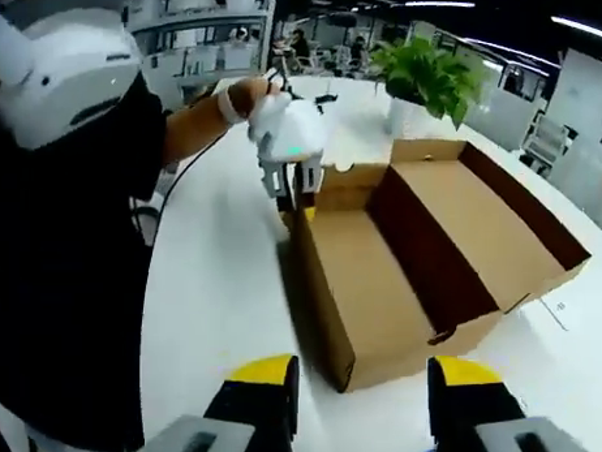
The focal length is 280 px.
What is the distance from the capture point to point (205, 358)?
0.26 m

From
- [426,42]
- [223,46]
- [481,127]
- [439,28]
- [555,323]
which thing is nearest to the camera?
[555,323]

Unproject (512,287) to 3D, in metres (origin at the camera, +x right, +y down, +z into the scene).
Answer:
(0.219, 0.065, 0.221)

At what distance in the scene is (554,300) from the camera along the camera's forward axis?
1.007 ft

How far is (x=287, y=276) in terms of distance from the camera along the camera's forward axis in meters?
0.35

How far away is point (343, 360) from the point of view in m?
0.22

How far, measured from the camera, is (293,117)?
28.6 cm

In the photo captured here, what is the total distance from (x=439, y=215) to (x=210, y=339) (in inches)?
12.28

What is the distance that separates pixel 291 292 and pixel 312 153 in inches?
6.58

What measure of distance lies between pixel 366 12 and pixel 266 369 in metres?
5.79

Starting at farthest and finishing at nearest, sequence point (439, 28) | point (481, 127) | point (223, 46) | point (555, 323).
1. point (439, 28)
2. point (223, 46)
3. point (481, 127)
4. point (555, 323)

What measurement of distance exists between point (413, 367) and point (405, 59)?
735 mm

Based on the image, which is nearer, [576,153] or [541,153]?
[576,153]

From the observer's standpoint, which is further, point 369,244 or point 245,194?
point 245,194

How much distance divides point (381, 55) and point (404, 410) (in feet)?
2.77

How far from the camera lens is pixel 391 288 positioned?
341mm

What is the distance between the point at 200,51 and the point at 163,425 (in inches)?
99.59

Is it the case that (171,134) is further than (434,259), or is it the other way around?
(171,134)

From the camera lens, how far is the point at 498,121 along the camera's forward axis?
133.8cm

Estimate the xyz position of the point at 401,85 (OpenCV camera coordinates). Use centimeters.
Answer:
(26.3, -39.7, 65.6)

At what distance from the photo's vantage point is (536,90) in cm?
331.7

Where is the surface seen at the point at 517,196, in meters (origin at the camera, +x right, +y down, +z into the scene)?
(0.320, -0.049, 0.316)

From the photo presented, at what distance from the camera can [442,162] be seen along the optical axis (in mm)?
426
